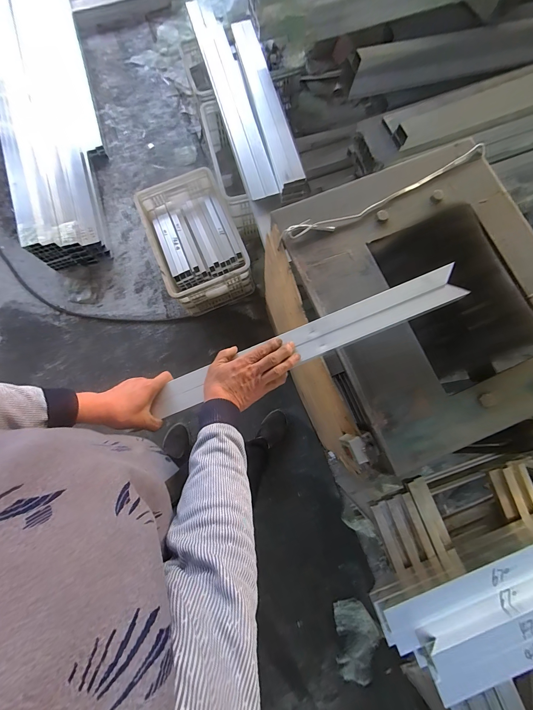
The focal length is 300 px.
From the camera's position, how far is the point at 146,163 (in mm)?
1506

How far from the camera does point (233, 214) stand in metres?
1.221

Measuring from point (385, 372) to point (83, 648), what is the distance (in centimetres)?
55.3

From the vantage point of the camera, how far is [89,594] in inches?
6.87

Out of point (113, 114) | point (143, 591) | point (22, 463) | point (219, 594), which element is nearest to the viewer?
point (143, 591)

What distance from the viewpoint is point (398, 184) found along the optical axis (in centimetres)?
63.5

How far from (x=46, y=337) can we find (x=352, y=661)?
5.963 ft

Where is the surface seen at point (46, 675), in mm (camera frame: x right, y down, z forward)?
(-97, 142, 131)

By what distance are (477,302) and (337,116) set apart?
147.4cm

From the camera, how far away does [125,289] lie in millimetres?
1398

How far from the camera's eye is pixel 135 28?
5.161 ft

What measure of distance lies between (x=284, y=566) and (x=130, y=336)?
3.786 feet

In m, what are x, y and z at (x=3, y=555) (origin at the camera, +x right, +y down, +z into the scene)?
(-0.143, 0.110, 0.162)

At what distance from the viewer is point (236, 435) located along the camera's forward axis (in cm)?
44.9

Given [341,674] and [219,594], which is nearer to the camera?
[219,594]

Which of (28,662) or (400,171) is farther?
(400,171)

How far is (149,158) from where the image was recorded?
151.0cm

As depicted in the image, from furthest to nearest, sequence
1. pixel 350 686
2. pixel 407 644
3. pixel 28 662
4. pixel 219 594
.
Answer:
1. pixel 350 686
2. pixel 407 644
3. pixel 219 594
4. pixel 28 662

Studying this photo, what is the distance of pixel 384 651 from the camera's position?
1106 millimetres

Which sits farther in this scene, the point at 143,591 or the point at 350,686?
the point at 350,686

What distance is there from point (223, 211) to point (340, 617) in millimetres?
1637

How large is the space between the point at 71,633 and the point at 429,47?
169.1 cm

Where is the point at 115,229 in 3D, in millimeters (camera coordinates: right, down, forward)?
(-736, -613, 1448)
